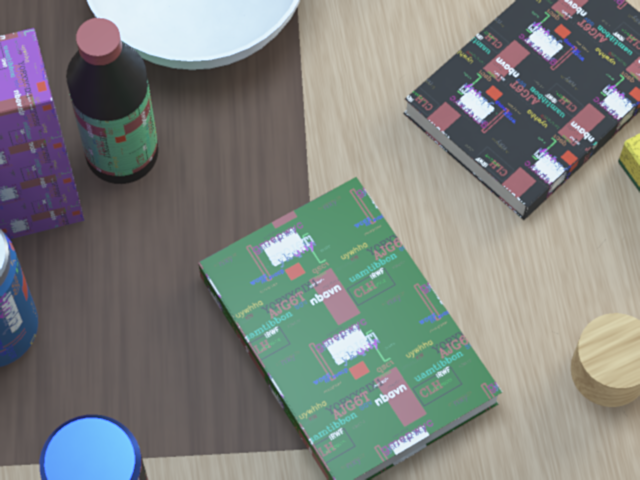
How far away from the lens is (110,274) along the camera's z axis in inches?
53.12

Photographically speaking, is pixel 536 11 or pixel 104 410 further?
pixel 536 11

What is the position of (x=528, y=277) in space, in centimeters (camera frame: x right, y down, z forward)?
(15.6, 2.8, 135.1)

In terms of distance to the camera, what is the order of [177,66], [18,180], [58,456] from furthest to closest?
[177,66] > [18,180] > [58,456]

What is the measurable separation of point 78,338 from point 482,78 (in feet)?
1.206

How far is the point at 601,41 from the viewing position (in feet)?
4.613

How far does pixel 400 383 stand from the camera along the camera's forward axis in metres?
1.287

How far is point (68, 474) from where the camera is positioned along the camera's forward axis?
3.808 ft

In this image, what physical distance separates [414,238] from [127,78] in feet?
0.840

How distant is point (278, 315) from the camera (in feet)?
4.290

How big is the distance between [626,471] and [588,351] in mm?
91

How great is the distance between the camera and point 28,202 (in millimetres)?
1314

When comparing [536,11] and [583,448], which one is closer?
[583,448]

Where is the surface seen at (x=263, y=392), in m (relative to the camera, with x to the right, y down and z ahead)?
(-0.041, 0.111, 1.313)

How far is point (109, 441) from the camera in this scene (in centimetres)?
117.0

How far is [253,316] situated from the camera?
1.307m

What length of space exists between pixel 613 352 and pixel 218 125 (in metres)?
0.354
